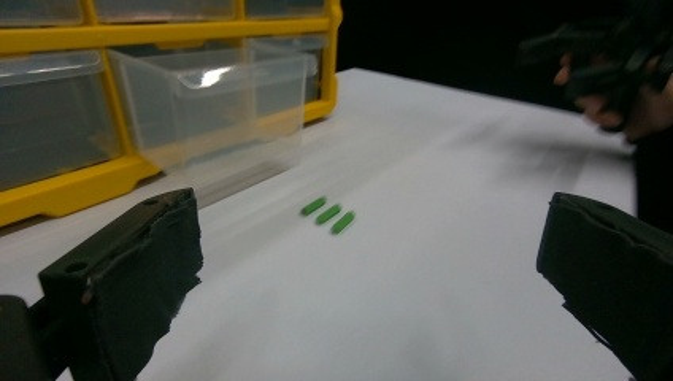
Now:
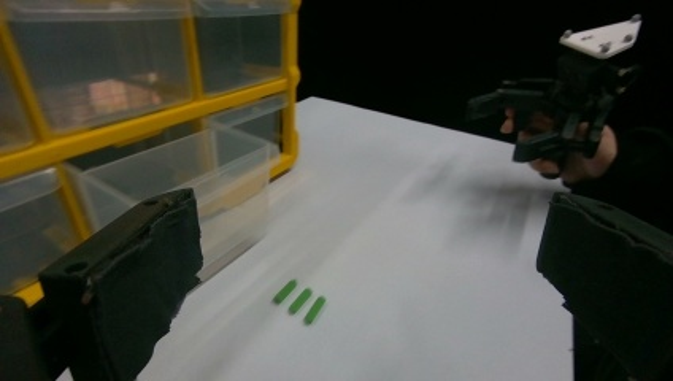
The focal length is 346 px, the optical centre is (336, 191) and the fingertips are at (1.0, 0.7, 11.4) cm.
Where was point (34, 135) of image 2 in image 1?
[83, 14]
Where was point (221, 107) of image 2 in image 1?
[262, 31]
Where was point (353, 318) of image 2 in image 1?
[382, 232]
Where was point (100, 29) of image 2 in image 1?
out of view
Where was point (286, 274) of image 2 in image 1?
[316, 193]
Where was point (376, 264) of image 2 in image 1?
[411, 193]
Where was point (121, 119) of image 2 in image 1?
[165, 21]
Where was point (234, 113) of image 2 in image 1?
[274, 41]
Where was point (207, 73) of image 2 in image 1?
out of view
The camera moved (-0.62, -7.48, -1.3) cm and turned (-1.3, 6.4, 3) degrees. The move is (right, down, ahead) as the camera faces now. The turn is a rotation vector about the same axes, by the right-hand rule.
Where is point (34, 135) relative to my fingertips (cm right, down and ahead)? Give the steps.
Match in image 1: (83, 14)
Lens distortion: small
Without the rotation = (83, 14) rotated by (1.3, -6.4, -3) degrees = (4, 2)
Parallax in y = 2 − 135 = -133 px
Pixels from centre = 2 − 191 = -189 px
Depth = (focal length × move down − pixels from centre × move ahead) ÷ parallax = (346 × (-7.48) − (-189) × (-1.3)) ÷ (-133) = (-2588.08 − 245.7) ÷ (-133) = -2833.78 ÷ (-133) = 21.3 cm
Right of the camera ≈ -18.8 cm
Down from the camera ≈ -3.5 cm
From the fingertips = (right, down, depth) − fingertips = (-18.8, -3.5, 21.3) − (1.0, 0.7, 11.4) = (-19.8, -4.2, 9.9) cm
Is that point where the fingertips would close? no
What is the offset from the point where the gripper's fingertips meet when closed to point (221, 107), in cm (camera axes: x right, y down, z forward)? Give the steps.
Match in image 1: (262, 31)
Lens distortion: small
Without the rotation = (262, 31) rotated by (1.3, -6.4, -3) degrees = (210, 21)
Parallax in y = 21 − 107 = -86 px
Pixels from centre = 21 − 191 = -170 px
Depth = (focal length × move down − pixels from centre × move ahead) ÷ parallax = (346 × (-7.48) − (-170) × (-1.3)) ÷ (-86) = (-2588.08 − 221) ÷ (-86) = -2809.08 ÷ (-86) = 32.7 cm
Right of the camera = (x − centre x) × depth ÷ focal length = (221 − 336) × 32.7 ÷ 346 = -10.9 cm
Down from the camera = (y − centre y) × depth ÷ focal length = (107 − 191) × 32.7 ÷ 346 = -7.9 cm
From the fingertips = (right, down, depth) − fingertips = (-10.9, -7.9, 32.7) − (1.0, 0.7, 11.4) = (-11.9, -8.6, 21.3) cm
Is that point where the fingertips would close? no
